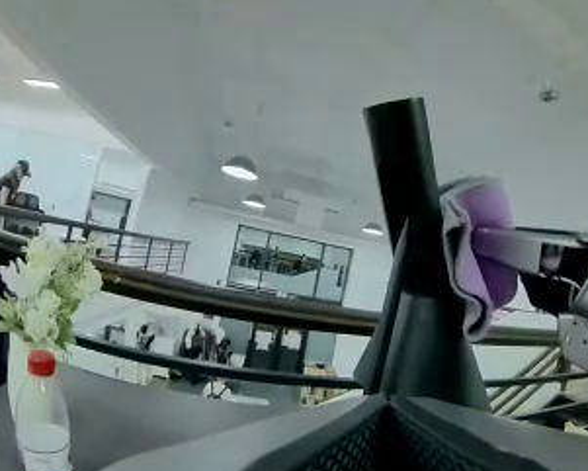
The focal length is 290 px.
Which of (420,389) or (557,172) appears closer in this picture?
(420,389)

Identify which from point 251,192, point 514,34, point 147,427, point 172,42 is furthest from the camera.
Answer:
point 251,192

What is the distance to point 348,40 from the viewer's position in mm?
2722

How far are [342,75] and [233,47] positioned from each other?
4.204ft

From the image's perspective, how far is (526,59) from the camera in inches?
78.33

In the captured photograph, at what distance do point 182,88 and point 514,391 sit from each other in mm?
5454

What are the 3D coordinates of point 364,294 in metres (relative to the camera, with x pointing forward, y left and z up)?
(6.781, -1.629, -1.410)

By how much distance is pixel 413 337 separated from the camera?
20.8 centimetres

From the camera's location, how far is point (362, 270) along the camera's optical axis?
6976 millimetres

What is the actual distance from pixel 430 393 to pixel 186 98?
4.557 meters

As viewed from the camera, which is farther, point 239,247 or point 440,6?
point 239,247

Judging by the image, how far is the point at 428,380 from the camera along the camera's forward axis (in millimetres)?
194

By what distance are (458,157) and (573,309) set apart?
15.177 feet

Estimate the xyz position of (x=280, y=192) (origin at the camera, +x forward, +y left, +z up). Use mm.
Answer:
(6368, 302, 908)

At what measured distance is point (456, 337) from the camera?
203 millimetres

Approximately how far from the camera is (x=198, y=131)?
4823mm

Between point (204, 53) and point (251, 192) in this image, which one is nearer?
point (204, 53)

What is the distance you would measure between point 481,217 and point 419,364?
0.145 m

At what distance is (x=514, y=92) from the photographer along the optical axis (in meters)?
2.431

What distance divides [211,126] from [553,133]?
195.88 inches

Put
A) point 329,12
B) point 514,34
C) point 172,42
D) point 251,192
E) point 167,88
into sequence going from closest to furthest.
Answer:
point 514,34 → point 329,12 → point 172,42 → point 167,88 → point 251,192

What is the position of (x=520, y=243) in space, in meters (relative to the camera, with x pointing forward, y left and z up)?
(0.182, -0.174, -0.005)

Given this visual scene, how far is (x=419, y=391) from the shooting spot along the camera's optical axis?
193 millimetres
